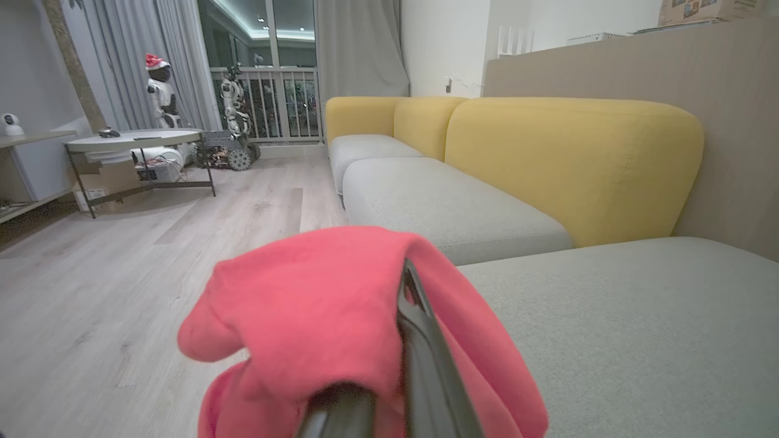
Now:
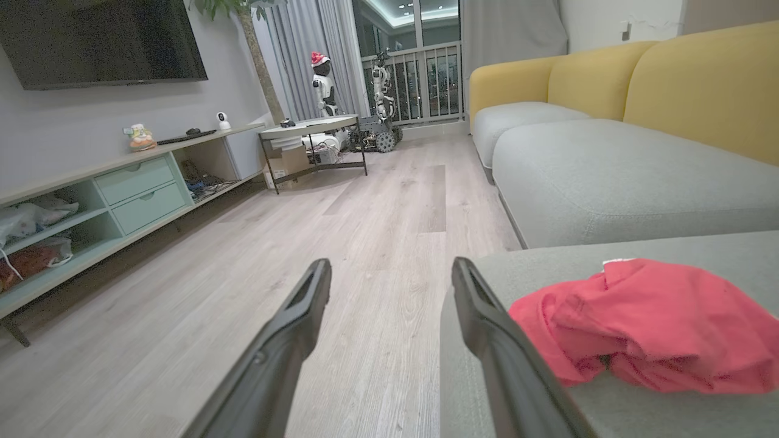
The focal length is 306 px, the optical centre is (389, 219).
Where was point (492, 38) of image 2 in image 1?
[347, 71]
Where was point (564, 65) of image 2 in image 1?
[403, 107]
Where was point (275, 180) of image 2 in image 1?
[90, 201]
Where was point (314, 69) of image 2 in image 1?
[149, 73]
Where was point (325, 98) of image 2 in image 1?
[163, 107]
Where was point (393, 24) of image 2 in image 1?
[252, 36]
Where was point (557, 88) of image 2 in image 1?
[400, 125]
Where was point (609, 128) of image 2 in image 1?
[429, 167]
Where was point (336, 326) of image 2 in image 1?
[161, 380]
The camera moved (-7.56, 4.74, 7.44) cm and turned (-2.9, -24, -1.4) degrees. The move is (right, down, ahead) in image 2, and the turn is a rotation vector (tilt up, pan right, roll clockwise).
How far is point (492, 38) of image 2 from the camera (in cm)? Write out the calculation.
Same point in image 1: (347, 71)
Lens distortion: small
Corrected for the turn = (347, 71) rotated by (2.9, 24, 1.4) degrees = (483, 46)
Shift in x = 483 - 492 = -9 px, too small to triangulate
Depth by eye ≈ 307.4 cm
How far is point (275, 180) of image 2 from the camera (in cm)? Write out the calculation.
Same point in image 1: (90, 201)
Lens distortion: too large to triangulate
Depth by eye ≈ 231.8 cm
